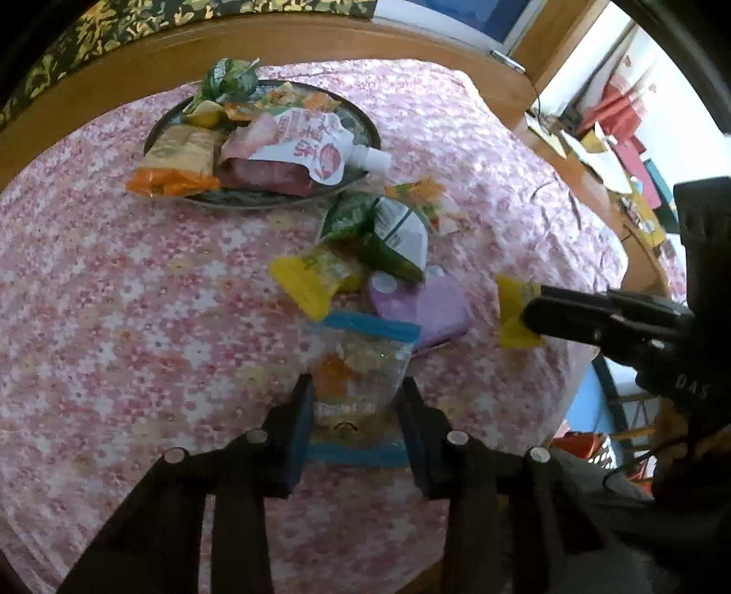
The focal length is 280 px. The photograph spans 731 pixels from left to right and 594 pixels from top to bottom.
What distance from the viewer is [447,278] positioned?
150 millimetres

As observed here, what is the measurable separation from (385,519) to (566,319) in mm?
120

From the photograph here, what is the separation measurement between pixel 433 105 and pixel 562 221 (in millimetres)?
210

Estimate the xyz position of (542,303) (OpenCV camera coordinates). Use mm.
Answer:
(91, -4, 112)

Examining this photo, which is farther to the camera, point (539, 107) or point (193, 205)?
point (539, 107)

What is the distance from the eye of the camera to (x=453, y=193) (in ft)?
0.65

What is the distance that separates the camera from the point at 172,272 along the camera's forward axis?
0.12 metres

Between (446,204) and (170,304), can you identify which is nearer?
(170,304)

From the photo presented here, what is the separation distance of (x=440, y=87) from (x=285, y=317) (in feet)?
1.27

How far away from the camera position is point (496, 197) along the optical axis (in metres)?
0.21

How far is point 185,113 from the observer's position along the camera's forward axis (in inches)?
5.92

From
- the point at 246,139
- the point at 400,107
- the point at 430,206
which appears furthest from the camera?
the point at 400,107

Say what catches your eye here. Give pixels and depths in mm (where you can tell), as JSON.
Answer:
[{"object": "dark round plate", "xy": [361, 126], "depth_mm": 193}, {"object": "white spouted pouch", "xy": [310, 149], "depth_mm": 132}, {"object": "clear blue-edged packet", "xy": [361, 361]}, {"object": "orange-ended packet", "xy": [180, 158], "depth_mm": 105}]

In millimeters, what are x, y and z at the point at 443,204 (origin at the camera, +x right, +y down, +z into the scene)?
(58, -69, 164)

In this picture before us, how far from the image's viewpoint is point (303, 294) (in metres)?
0.11

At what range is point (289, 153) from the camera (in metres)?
0.13

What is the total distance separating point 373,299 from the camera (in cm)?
13.1

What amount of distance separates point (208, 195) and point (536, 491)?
0.614 ft
